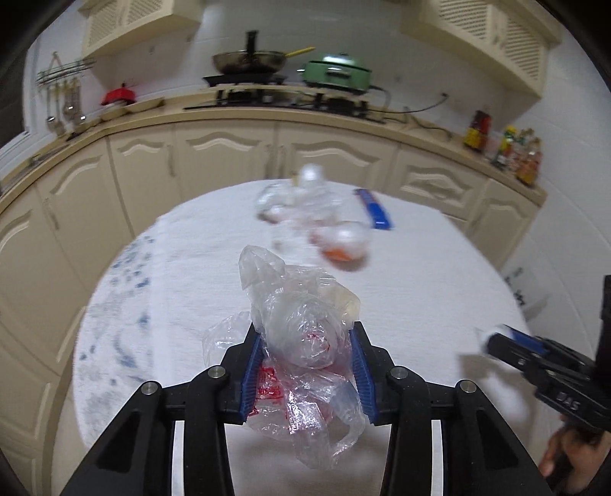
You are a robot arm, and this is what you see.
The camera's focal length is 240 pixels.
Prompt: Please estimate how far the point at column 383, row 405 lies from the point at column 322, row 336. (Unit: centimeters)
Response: About 5.2 cm

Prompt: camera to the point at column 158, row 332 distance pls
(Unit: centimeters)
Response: About 18.0 cm

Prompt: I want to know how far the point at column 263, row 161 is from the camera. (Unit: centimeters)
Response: About 76.6 cm

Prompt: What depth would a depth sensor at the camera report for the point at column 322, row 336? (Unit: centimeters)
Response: About 11.3 cm

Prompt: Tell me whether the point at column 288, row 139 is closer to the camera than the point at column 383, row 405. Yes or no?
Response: No

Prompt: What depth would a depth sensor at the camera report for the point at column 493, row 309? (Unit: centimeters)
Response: About 23.8 cm

